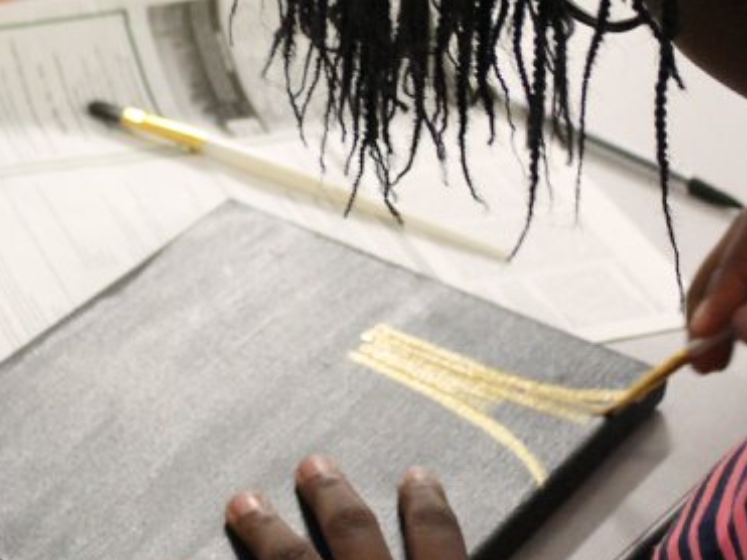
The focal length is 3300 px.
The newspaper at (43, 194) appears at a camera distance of 1.39 m.
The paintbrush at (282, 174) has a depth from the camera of 1.40 m.
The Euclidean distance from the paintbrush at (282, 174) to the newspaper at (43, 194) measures 0.10 m.
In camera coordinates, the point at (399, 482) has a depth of 1.22 m.
